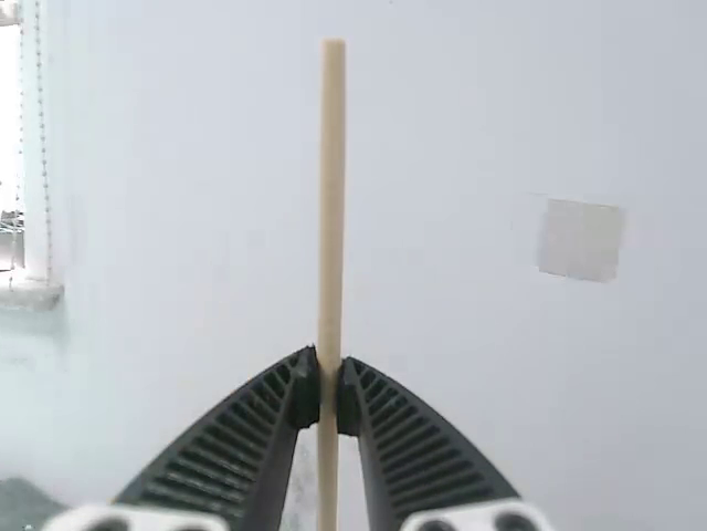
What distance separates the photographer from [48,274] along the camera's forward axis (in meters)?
0.625

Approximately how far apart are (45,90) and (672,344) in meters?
0.695

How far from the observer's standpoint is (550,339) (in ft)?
1.479

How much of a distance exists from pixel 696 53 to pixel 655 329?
216 mm

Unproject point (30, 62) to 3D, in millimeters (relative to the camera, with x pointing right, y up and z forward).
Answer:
(-372, 231, 585)

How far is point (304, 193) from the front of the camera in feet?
1.617

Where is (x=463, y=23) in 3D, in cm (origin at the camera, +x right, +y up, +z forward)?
(9.4, 19.7, 41.8)

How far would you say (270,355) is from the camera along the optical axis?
54.1cm

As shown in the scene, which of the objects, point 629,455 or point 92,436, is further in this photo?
point 92,436

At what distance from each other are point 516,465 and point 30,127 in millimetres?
651

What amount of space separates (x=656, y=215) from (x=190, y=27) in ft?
1.517

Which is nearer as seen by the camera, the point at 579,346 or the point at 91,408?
the point at 579,346

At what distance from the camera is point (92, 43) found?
0.550m

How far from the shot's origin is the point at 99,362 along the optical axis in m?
0.625

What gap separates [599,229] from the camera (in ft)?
1.338

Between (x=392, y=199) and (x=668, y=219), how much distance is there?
0.222 metres

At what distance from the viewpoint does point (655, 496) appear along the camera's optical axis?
0.434 metres

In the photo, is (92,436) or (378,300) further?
(92,436)

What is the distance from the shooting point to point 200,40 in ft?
1.663

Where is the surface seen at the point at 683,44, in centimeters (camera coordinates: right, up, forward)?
(24.6, 15.9, 36.9)

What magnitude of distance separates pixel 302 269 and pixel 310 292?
1.03 inches
